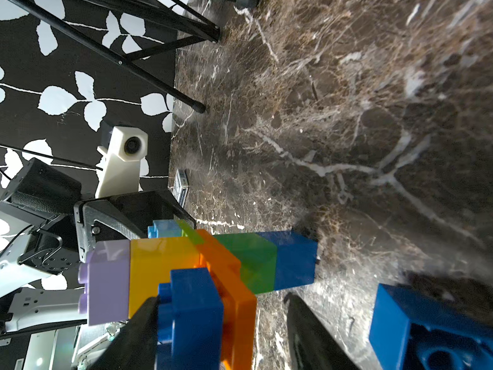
1. If I'm looking into the lens and want the blue brick seen at (x=436, y=332) moved next to the dark blue prong, do I move it to my right or left?
right
2. To find the dark blue prong in the image after spotting the blue brick seen at (x=436, y=332), should I look right or left?
left
